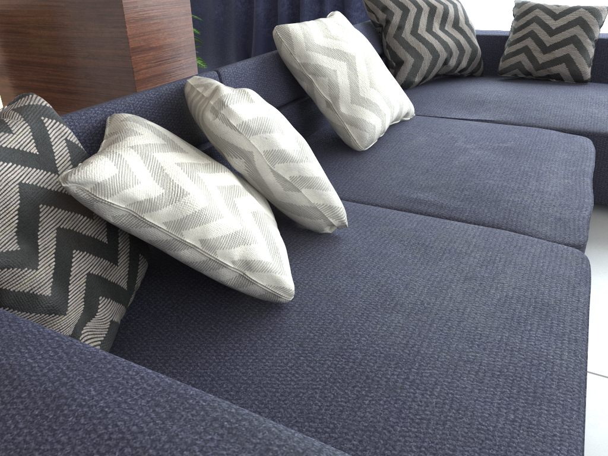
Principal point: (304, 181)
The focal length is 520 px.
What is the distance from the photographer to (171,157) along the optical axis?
90 centimetres

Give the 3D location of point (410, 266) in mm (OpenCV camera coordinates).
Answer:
(208, 166, 1025)

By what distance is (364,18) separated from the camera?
11.5 feet

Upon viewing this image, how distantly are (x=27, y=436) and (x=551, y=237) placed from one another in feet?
3.48

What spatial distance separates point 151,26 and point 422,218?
5.80 ft

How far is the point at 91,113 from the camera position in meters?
1.06

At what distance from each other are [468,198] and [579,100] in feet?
3.39

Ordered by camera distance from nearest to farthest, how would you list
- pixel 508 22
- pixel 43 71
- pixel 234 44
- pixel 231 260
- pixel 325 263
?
pixel 231 260
pixel 325 263
pixel 43 71
pixel 508 22
pixel 234 44

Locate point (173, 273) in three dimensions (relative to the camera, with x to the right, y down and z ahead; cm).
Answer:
(-26, 18, 102)

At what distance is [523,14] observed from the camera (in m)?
2.47

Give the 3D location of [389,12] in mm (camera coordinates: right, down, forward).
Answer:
(386, -765, 2375)

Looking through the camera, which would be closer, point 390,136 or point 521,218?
point 521,218

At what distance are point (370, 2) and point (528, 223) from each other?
1.52 metres

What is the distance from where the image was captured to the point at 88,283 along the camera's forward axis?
76 cm

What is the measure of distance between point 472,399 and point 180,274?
1.88 feet

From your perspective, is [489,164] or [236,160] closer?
[236,160]

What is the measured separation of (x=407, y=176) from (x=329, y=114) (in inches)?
13.0

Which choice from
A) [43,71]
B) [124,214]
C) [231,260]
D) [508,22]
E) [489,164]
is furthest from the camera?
[508,22]

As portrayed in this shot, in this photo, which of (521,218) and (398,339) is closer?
(398,339)

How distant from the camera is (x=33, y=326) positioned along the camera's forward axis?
0.59 m

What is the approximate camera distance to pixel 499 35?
2.60 metres

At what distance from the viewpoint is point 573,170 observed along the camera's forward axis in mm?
1485

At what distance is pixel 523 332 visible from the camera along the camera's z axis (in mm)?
841
